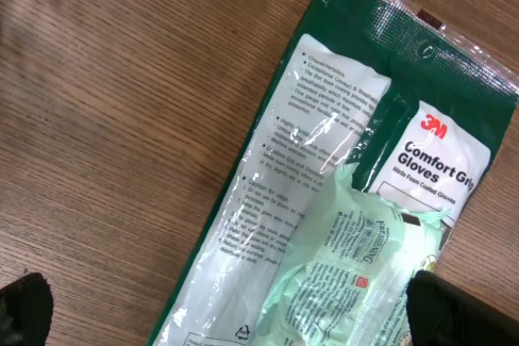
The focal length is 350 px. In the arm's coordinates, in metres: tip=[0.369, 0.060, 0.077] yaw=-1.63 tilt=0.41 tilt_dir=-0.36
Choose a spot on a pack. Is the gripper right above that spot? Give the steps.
Pack: at (317, 137)
Going straight down, the gripper lands at: (208, 223)
Gap right in the image ≈ 0.056 m
Gap up in the image ≈ 0.045 m
Image right, in the arm's axes = (cos(yaw), sin(yaw)) = (cos(-1.63), sin(-1.63)) = (-0.059, -0.998)
Image up, in the arm's axes = (-sin(yaw), cos(yaw)) = (0.998, -0.059)
Move = gap right × image right + gap up × image up = 0.056 × (-0.059, -0.998) + 0.045 × (0.998, -0.059) = (0.042, -0.059) m
New position = tip + move = (0.369, 0.060) + (0.042, -0.059) = (0.411, 0.001) m
Length of the move = √(0.042² + (-0.059)²) = 0.072 m
Lined up (within 0.02 m)? 0.072 ≥ 0.02, so no
